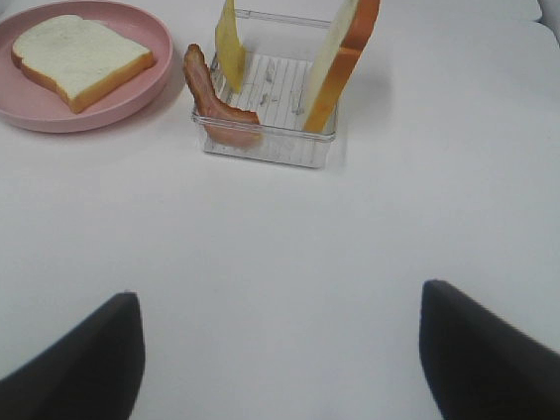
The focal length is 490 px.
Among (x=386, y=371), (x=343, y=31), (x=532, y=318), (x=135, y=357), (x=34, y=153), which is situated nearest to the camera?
(x=135, y=357)

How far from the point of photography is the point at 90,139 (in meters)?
0.479

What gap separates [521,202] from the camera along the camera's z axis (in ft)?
1.526

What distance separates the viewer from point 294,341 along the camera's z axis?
36.6cm

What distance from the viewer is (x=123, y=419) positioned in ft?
0.349

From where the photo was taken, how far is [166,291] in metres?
0.384

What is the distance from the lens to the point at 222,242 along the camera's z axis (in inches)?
16.35

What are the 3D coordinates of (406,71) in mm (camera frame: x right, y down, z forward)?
(148, -162, 578)

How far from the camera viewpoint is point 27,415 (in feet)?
0.230

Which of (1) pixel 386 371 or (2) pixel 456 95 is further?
(2) pixel 456 95

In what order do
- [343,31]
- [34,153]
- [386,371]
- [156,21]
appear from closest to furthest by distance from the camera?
[386,371] → [343,31] → [34,153] → [156,21]

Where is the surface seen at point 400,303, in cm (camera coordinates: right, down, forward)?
(9.4, 7.3, 39.1)

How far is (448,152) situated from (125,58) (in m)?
0.348

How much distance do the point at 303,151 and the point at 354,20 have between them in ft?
0.395

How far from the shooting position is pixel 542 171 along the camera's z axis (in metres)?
0.491

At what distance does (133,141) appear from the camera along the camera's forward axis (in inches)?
18.98

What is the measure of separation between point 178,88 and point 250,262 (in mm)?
235

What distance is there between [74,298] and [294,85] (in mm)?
319

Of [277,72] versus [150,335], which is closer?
[150,335]

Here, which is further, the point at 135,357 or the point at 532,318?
the point at 532,318

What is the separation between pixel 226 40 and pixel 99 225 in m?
0.233

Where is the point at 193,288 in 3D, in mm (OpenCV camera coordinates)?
(-67, 61, 387)
